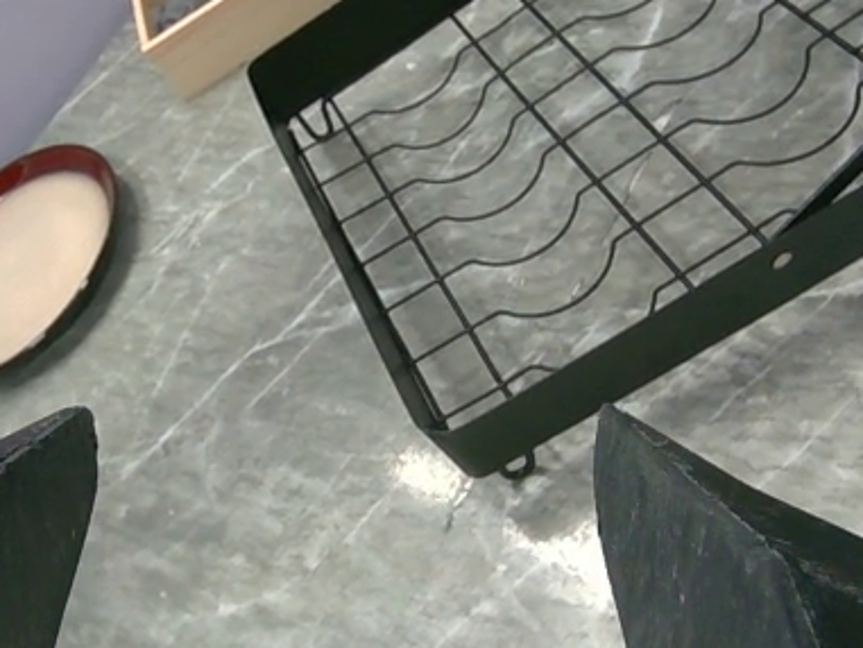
<question>Could you work out how far sideways the hand needs to shift to line up with the rack at x=687, y=75? Reply in plain English.</question>
<answer>My estimate is 16.7 centimeters right.</answer>
<question>Depth estimate for the rack at x=687, y=75, please. Reply in plain English.</question>
<answer>Roughly 46.1 centimeters from the viewpoint.</answer>
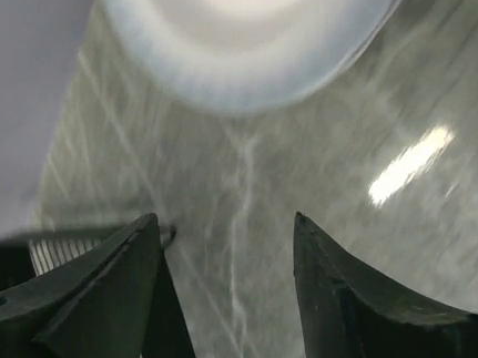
<question>Depth estimate for the white plate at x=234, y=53, please. Reply in plain English.</question>
<answer>Roughly 24.6 centimeters from the viewpoint.</answer>
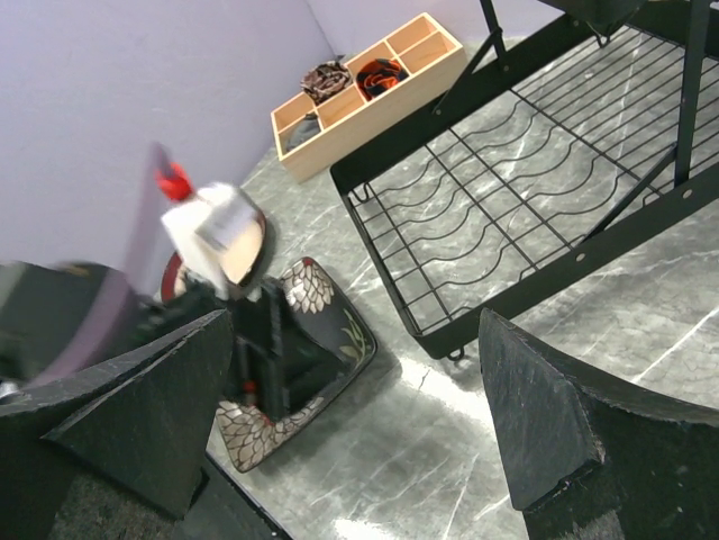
<question>Depth estimate for the rack at x=492, y=216, please. Reply in plain English.</question>
<answer>Roughly 47.9 centimeters from the viewpoint.</answer>
